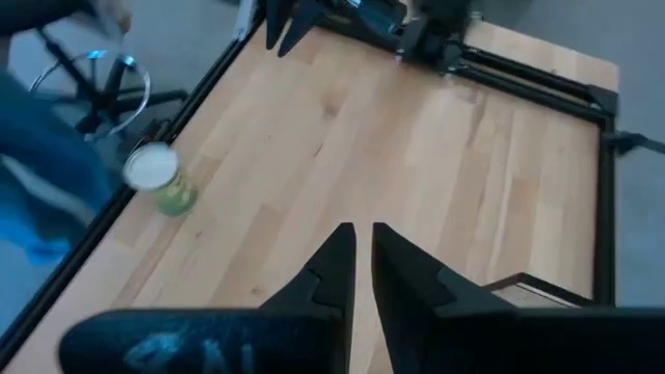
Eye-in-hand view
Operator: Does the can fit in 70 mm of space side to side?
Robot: yes
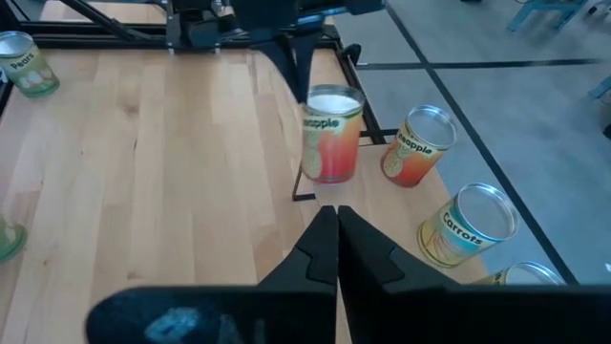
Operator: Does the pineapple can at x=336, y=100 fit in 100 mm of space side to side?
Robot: yes
